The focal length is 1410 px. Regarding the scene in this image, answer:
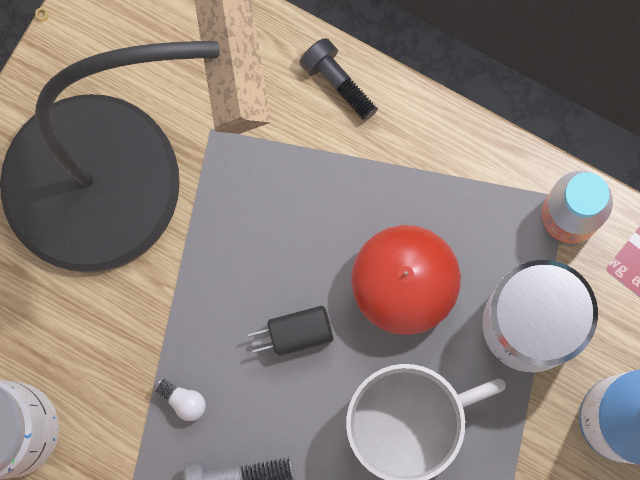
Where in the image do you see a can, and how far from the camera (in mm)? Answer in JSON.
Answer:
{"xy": [540, 316], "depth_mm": 970}

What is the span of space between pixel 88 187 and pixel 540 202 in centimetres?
35.2

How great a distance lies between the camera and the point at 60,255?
42.91 inches

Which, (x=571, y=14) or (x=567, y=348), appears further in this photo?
(x=571, y=14)

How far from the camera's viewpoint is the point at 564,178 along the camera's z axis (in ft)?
3.314

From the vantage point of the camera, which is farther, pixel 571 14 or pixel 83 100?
pixel 571 14

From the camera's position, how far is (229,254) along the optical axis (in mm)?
1100

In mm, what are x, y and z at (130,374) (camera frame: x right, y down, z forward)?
(-147, 105, 1092)

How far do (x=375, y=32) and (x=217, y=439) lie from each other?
1.105 m

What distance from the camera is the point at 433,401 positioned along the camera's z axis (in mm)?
1071

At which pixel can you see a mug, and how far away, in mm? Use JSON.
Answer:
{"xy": [410, 421], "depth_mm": 1070}

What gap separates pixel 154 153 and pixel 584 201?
33.7 centimetres

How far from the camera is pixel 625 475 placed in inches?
41.75

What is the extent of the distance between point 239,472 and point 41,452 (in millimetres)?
148

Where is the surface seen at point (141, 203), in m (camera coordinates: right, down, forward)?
(-0.139, -0.028, 1.092)

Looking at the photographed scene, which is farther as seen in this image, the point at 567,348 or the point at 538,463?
the point at 538,463

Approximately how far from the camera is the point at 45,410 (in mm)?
1054

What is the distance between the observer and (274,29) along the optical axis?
112.3 centimetres

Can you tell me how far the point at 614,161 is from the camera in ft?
6.649
